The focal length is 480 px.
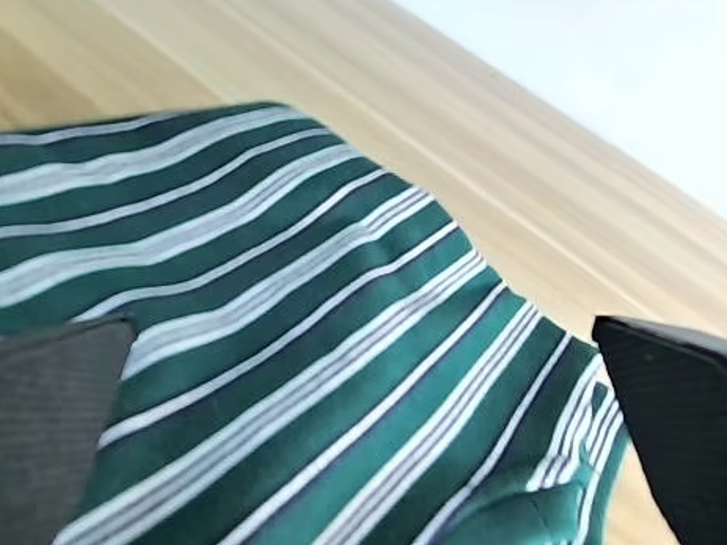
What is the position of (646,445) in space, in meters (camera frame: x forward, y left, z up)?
(0.080, -0.046, -0.028)

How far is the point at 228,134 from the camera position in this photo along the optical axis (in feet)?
0.789

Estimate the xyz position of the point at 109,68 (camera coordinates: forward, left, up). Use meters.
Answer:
(0.244, 0.133, 0.107)

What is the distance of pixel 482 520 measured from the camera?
152mm

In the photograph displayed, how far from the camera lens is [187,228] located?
0.189 meters

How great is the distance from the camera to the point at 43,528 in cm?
5.7

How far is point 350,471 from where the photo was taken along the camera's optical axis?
14.5 cm

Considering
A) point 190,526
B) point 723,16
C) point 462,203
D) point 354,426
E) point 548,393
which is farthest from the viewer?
point 723,16

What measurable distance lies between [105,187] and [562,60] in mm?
563

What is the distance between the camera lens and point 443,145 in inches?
15.35

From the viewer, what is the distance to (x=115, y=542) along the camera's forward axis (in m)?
0.105

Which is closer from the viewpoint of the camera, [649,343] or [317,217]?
[649,343]

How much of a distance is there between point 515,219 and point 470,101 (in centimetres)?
20.2

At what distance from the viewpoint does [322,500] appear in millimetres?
135

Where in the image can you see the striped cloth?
(283, 377)

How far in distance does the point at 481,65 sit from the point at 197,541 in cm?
60.2

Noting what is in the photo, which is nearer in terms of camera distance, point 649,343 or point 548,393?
point 649,343

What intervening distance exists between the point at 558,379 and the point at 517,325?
3.1 cm
